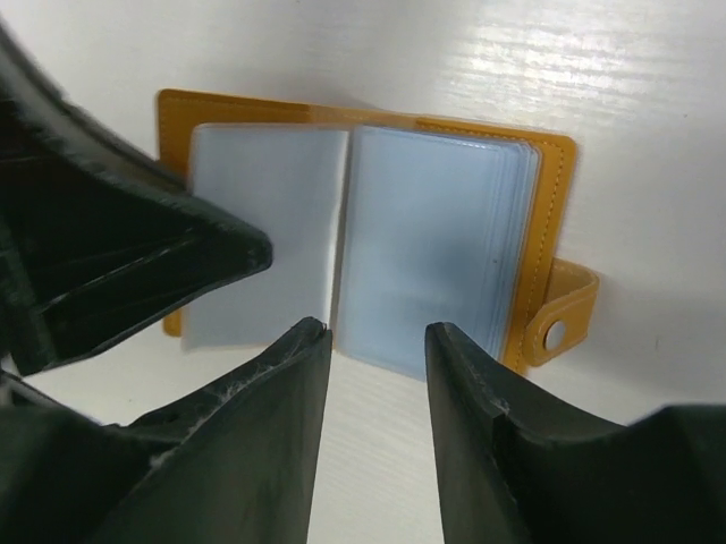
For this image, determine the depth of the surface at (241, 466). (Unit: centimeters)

6.3 cm

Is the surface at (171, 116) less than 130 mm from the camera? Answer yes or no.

no

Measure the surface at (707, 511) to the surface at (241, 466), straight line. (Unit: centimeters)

5.1 cm

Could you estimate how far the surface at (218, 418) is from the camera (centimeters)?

7.3 cm

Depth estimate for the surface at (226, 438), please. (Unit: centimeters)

6.2 cm

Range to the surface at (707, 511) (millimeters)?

29 mm

